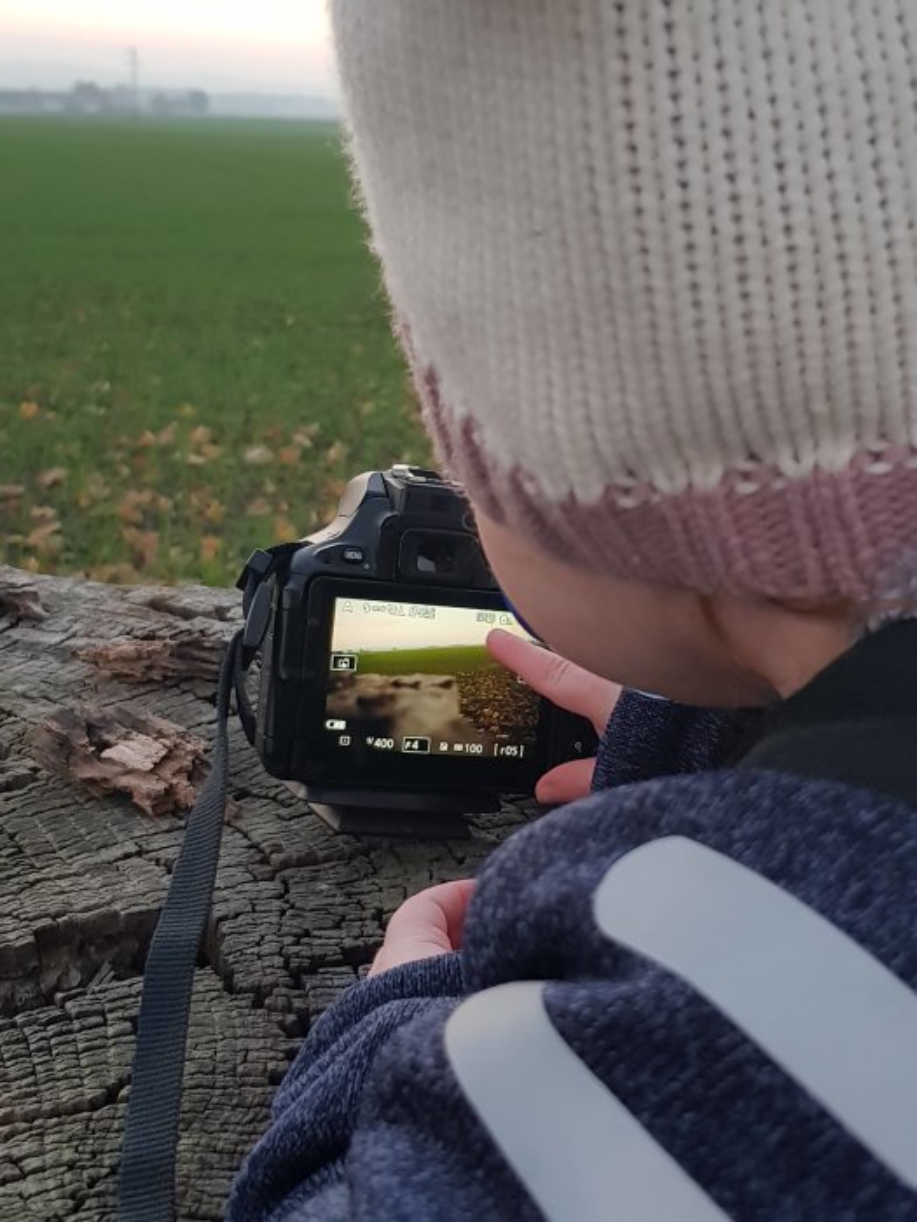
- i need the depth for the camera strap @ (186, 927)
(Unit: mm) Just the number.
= 585
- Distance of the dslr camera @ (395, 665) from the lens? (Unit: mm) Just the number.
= 644
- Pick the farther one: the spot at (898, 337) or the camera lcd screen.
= camera lcd screen
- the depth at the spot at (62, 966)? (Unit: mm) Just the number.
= 617
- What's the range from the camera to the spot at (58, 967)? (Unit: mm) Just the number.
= 616
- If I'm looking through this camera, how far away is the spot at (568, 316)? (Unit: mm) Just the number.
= 438
